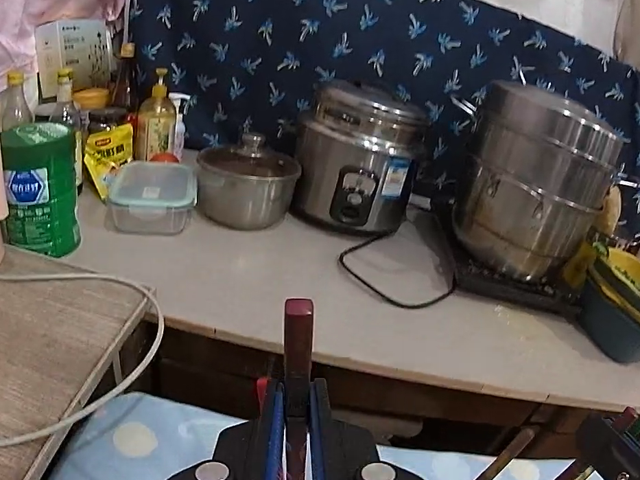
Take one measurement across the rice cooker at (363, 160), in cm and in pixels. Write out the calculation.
Real size ≈ 22.9 cm
Endpoints: (297, 142), (415, 175)
Size in pixels = √((415 - 297)² + (175 - 142)²) = 123 px
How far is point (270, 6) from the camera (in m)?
0.82
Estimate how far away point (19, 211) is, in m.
0.50
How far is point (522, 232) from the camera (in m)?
0.64
